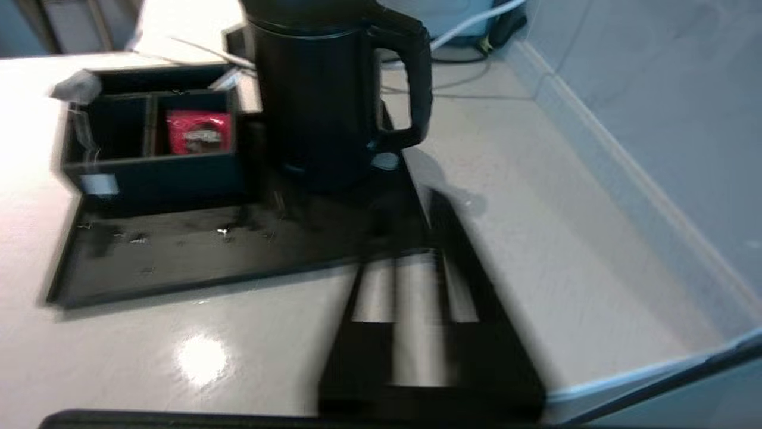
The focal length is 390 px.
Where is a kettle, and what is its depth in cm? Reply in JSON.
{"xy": [315, 100], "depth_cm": 34.4}
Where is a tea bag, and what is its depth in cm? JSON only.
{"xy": [74, 90], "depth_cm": 37.9}
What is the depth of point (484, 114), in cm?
55.3
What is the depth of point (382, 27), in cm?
31.0
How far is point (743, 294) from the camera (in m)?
0.355
